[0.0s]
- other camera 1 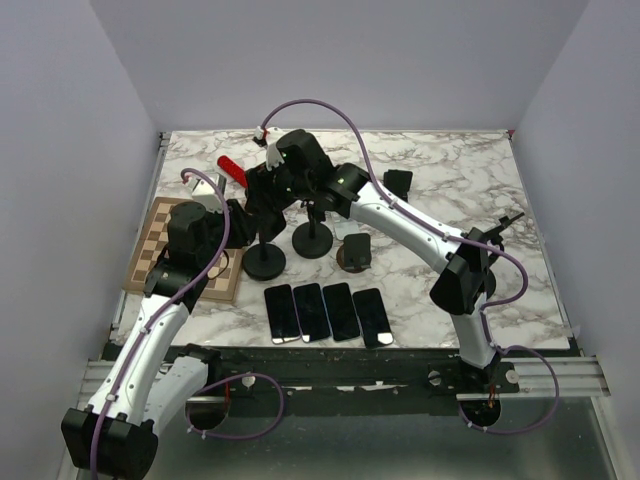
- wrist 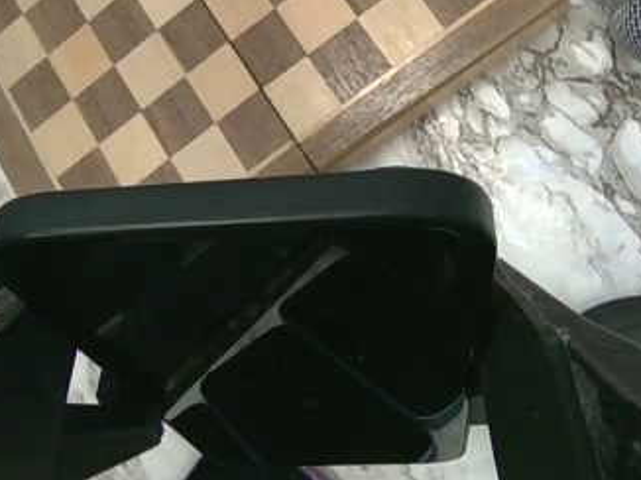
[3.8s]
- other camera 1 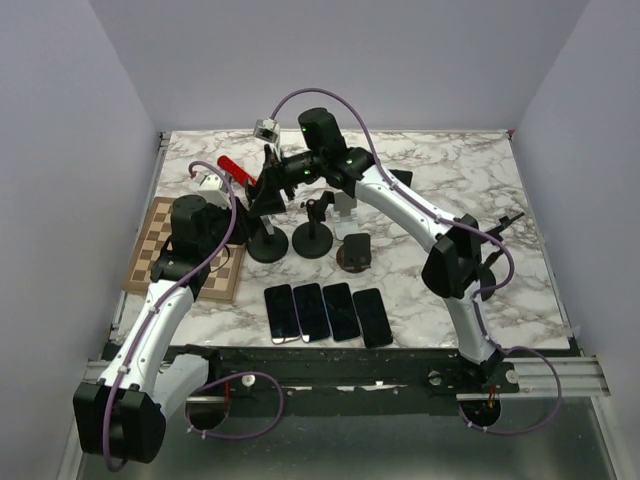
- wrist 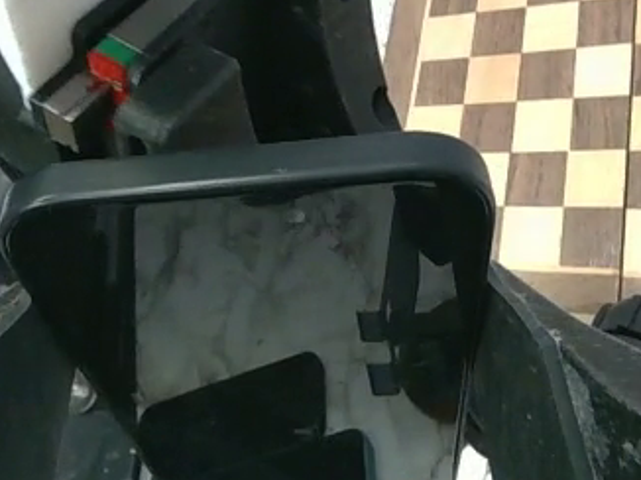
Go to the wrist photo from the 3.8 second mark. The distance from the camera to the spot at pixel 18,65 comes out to 12.6 cm.
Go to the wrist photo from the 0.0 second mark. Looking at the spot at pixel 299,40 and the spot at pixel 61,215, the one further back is the spot at pixel 299,40.
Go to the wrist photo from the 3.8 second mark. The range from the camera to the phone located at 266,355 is 13.5 cm.
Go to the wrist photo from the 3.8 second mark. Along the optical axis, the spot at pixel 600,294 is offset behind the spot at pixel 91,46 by 23.4 cm.
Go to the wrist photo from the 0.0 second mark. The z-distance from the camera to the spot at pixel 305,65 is 37.1 cm.
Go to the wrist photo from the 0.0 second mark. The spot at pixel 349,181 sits 9.7 cm from the camera.
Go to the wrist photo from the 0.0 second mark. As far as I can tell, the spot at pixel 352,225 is 9.6 cm from the camera.
